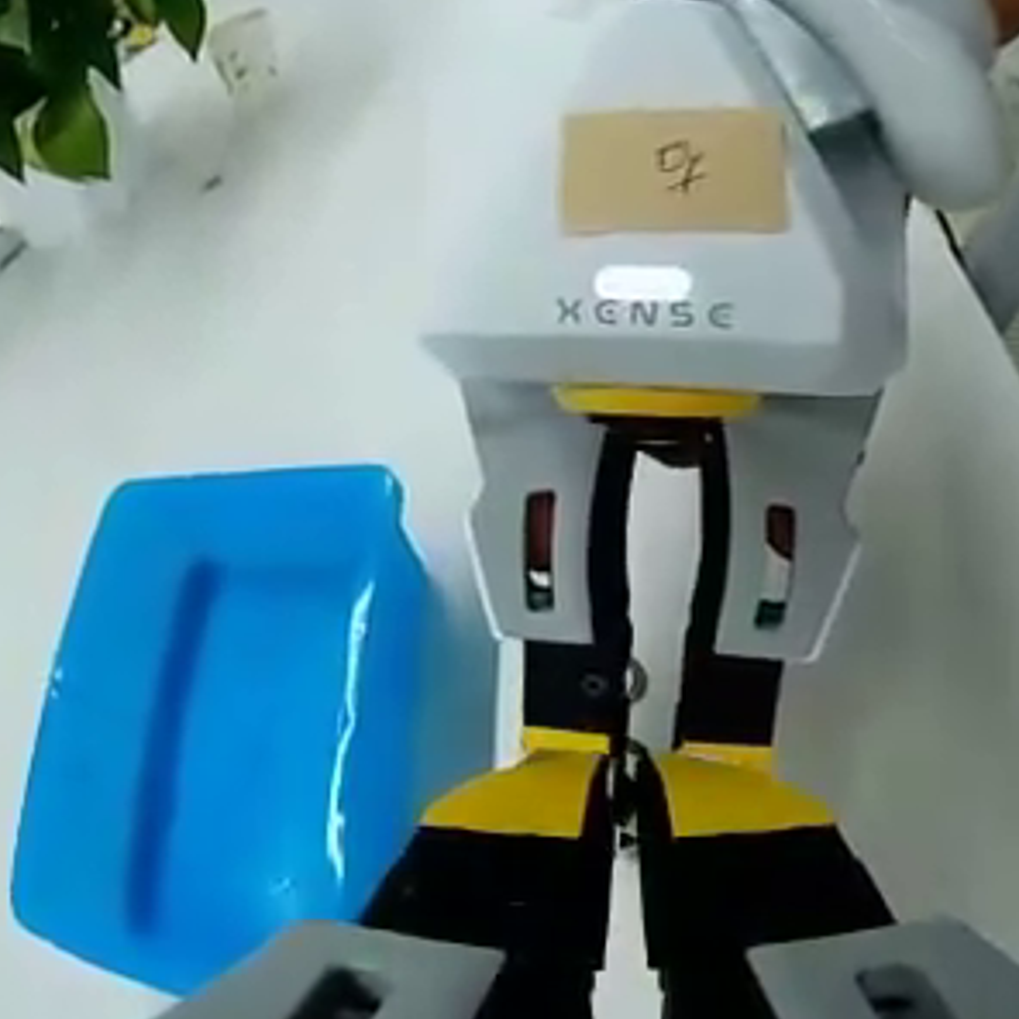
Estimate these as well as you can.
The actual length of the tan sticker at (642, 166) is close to 0.024 m.
